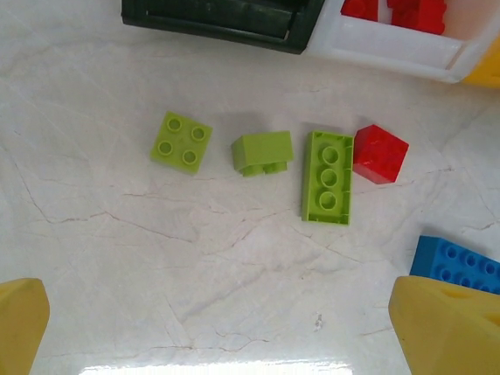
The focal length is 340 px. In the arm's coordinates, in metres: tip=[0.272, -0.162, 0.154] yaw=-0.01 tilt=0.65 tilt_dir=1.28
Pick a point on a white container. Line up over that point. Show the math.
White container: at (446, 58)
Going straight down, the gripper lands at: (174, 253)
Error right in the picture ≈ 0.182 m
Error up in the picture ≈ 0.131 m
Picture right, in the arm's axes = (cos(yaw), sin(yaw)) = (cos(-0.01), sin(-0.01)) = (1.000, -0.010)
Picture up, in the arm's axes = (-sin(yaw), cos(yaw)) = (0.010, 1.000)
Move = error right × picture right + error up × picture up = 0.182 × (1.000, -0.010) + 0.131 × (0.010, 1.000) = (0.183, 0.129) m
Target = tip + move = (0.272, -0.162) + (0.183, 0.129) = (0.455, -0.033) m
Length of the move = √(0.183² + 0.129²) = 0.224 m
Lined up before moving (within 0.02 m)? 0.224 ≥ 0.02, so no
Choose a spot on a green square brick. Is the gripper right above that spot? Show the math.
Green square brick: at (260, 152)
Going straight down, the gripper lands at: (174, 253)
Error right in the picture ≈ 0.049 m
Error up in the picture ≈ 0.062 m
Picture right, in the arm's axes = (cos(yaw), sin(yaw)) = (cos(-0.01), sin(-0.01)) = (1.000, -0.010)
Picture up, in the arm's axes = (-sin(yaw), cos(yaw)) = (0.010, 1.000)
Move = error right × picture right + error up × picture up = 0.049 × (1.000, -0.010) + 0.062 × (0.010, 1.000) = (0.050, 0.062) m
Target = tip + move = (0.272, -0.162) + (0.050, 0.062) = (0.322, -0.100) m
Length of the move = √(0.050² + 0.062²) = 0.080 m
Lined up (within 0.02 m)? 0.080 ≥ 0.02, so no
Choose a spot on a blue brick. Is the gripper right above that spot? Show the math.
Blue brick: at (442, 260)
Going straight down, the gripper lands at: (174, 253)
Error right in the picture ≈ 0.184 m
Error up in the picture ≈ -0.008 m
Picture right, in the arm's axes = (cos(yaw), sin(yaw)) = (cos(-0.01), sin(-0.01)) = (1.000, -0.010)
Picture up, in the arm's axes = (-sin(yaw), cos(yaw)) = (0.010, 1.000)
Move = error right × picture right + error up × picture up = 0.184 × (1.000, -0.010) + (-0.008) × (0.010, 1.000) = (0.184, -0.010) m
Target = tip + move = (0.272, -0.162) + (0.184, -0.010) = (0.456, -0.172) m
Length of the move = √(0.184² + (-0.010)²) = 0.184 m
Lined up (within 0.02 m)? 0.184 ≥ 0.02, so no
